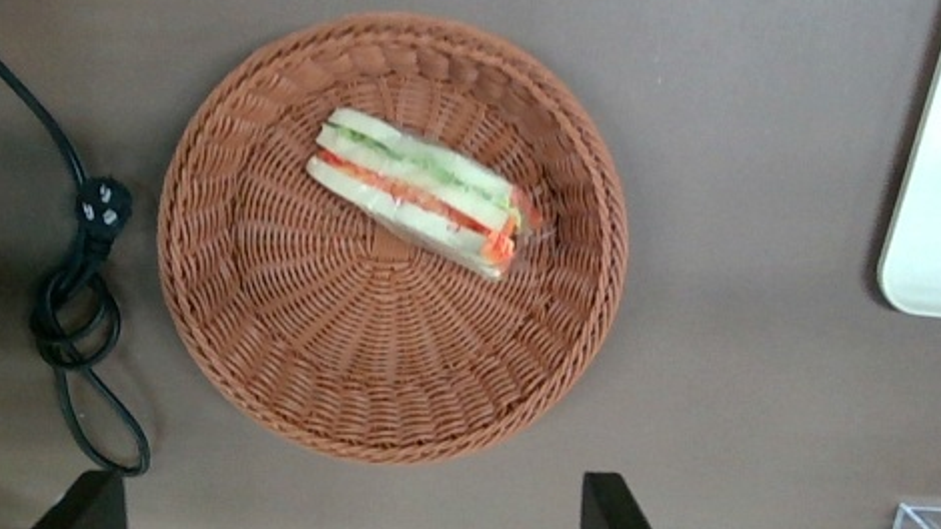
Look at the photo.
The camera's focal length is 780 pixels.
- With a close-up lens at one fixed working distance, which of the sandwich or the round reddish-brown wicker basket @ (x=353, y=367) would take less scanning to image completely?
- The sandwich.
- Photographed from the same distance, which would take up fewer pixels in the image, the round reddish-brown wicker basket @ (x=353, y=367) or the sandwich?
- The sandwich.
